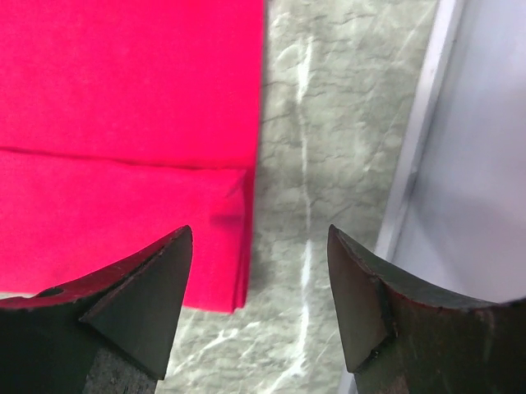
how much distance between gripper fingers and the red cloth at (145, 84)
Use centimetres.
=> 9.4 centimetres
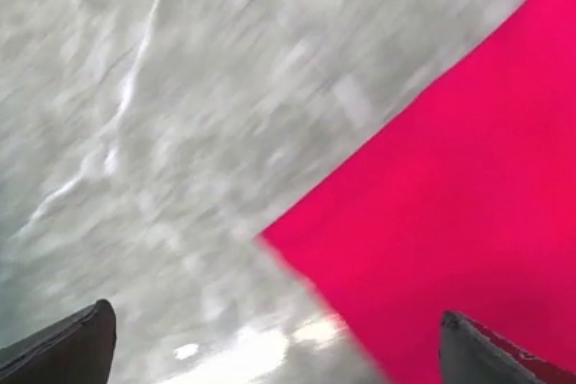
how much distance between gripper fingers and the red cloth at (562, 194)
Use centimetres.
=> 20.1 centimetres
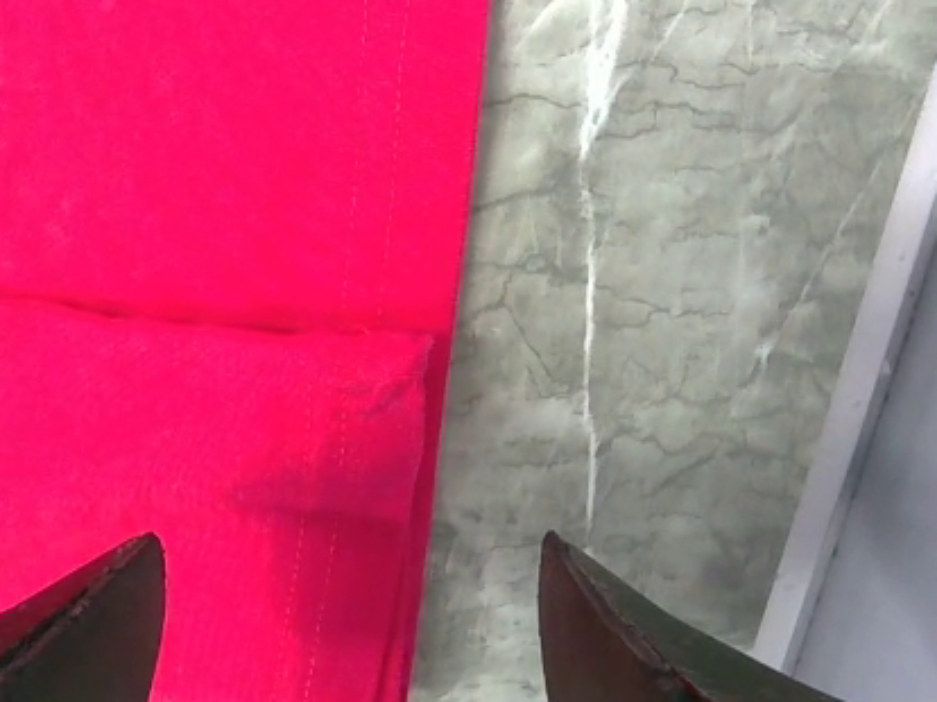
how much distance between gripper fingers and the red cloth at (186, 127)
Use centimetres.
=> 8.4 centimetres
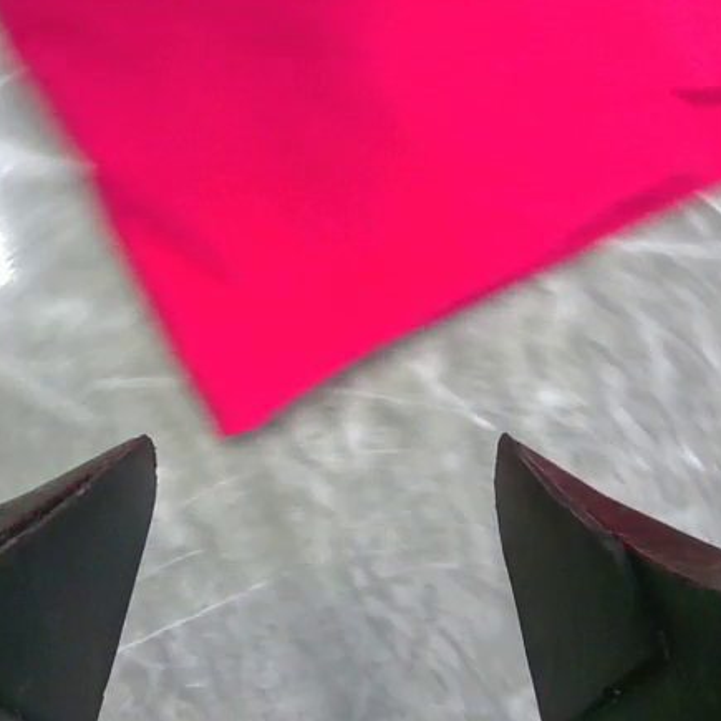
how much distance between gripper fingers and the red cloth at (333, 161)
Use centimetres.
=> 13.8 centimetres
